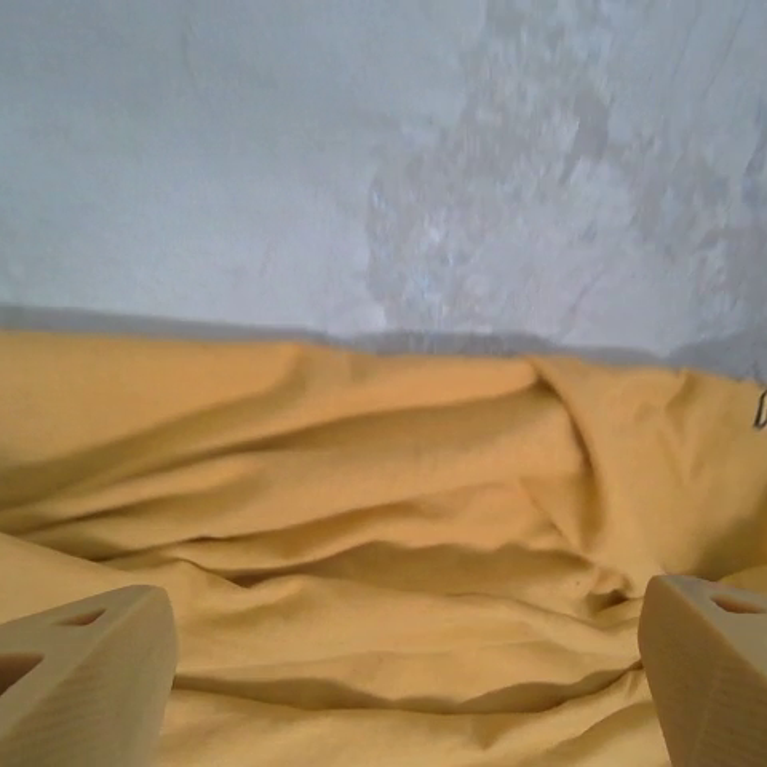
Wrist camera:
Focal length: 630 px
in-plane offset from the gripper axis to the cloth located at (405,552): Right 0.002 m, down 0.081 m.
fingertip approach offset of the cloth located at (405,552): 0.103 m.
